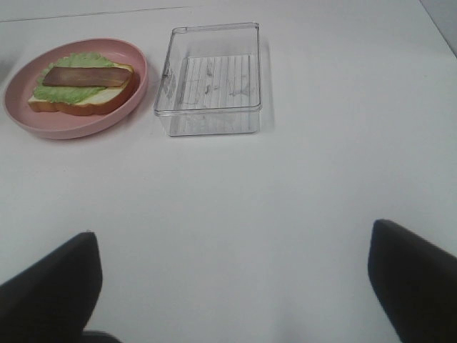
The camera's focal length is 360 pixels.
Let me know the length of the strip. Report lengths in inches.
4.8 inches
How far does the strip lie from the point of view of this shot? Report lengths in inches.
20.1 inches
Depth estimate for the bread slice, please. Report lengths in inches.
19.2 inches
